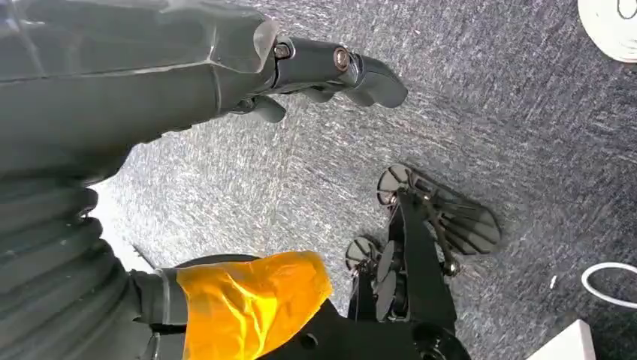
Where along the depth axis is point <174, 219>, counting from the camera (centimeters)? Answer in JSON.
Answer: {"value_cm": 119.6}
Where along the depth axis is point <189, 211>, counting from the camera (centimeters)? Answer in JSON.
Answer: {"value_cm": 113.1}
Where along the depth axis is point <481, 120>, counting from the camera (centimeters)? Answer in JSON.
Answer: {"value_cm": 56.2}
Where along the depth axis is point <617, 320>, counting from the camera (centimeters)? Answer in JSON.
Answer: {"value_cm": 49.7}
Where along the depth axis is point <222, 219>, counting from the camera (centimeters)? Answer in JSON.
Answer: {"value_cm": 103.0}
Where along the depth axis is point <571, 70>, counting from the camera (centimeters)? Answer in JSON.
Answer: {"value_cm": 48.1}
